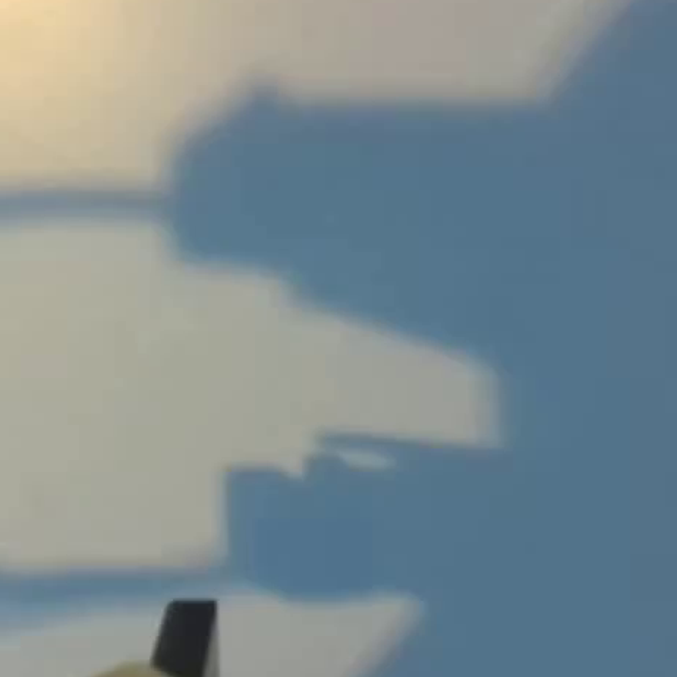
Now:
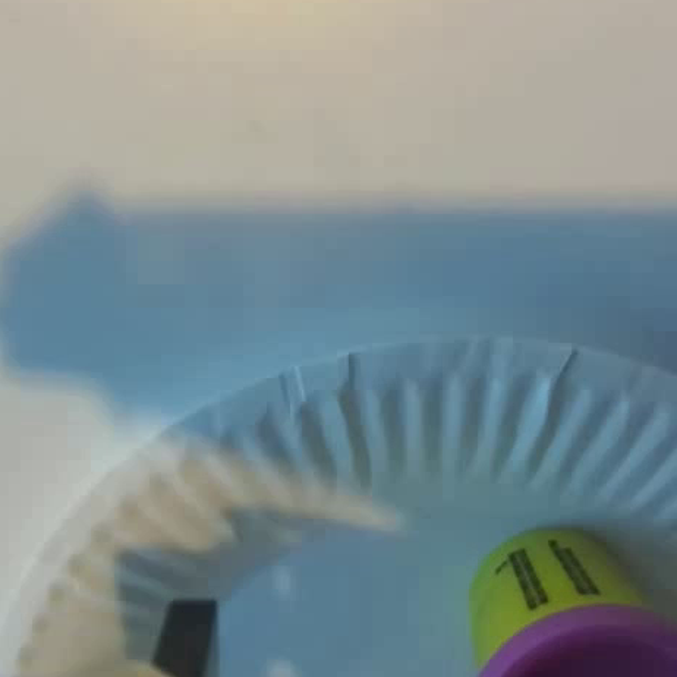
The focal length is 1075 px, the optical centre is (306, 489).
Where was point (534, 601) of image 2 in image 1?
out of view
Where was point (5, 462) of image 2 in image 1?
out of view
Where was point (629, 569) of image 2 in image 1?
out of view
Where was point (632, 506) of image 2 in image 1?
out of view
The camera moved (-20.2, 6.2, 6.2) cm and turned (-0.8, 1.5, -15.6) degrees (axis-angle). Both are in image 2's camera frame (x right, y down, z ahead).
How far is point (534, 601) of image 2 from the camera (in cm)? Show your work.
Same point in image 1: out of view, so can't triangulate
Estimated depth ≈ 21.8 cm
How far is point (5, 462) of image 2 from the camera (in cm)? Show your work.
Same point in image 1: out of view, so can't triangulate
Estimated depth ≈ 24.5 cm
